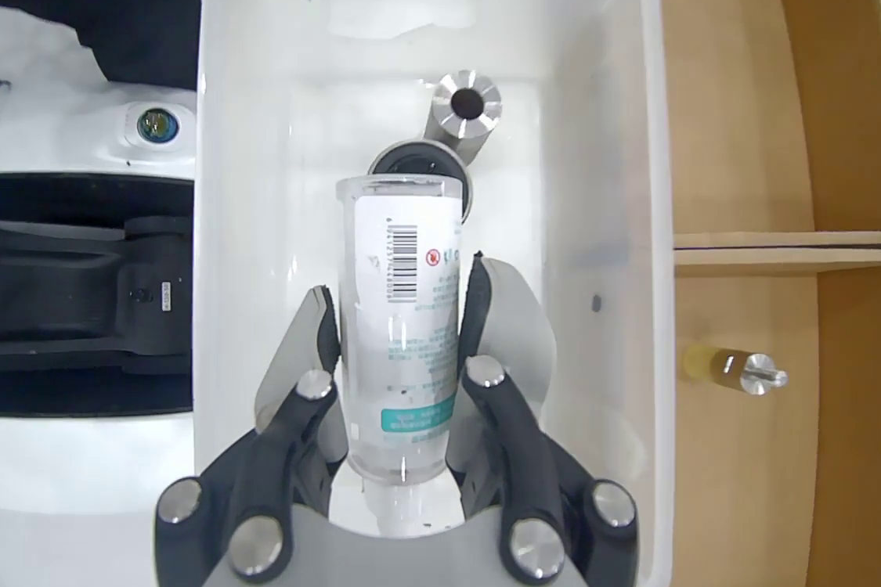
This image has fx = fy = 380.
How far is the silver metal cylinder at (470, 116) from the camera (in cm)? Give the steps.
True size ≈ 3.7 cm
Opposite edges: (434, 93), (491, 130)
Size in the image = √((491 − 434)² + (130 − 93)²) = 68 px
Depth = focal length × true size / size in the image = 380 × 3.7 / 68 = 20.7 cm
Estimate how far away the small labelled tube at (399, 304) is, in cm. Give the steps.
True size ≈ 9.2 cm
Opposite edges: (399, 174), (399, 484)
Size in the image = 484 − 174 = 310 px
Depth = focal length × true size / size in the image = 380 × 9.2 / 310 = 11.3 cm
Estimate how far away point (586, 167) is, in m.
0.208
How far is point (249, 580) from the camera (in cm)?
5.2
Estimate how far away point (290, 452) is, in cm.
7.3
